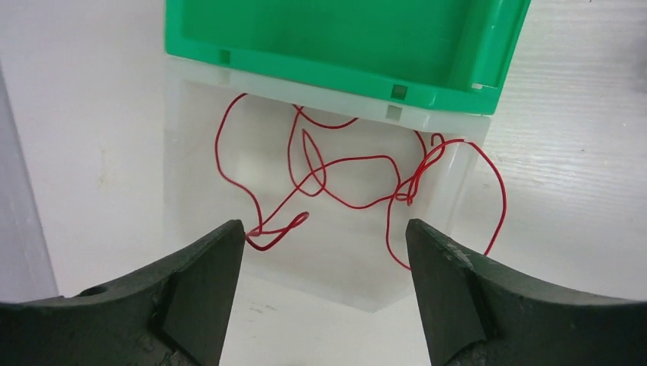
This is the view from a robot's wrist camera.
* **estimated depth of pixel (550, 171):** 0.220 m
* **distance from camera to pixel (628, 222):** 0.219 m
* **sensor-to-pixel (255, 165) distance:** 0.263 m
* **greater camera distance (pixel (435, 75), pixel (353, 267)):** pixel (353, 267)
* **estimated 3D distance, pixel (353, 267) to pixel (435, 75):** 0.161 m
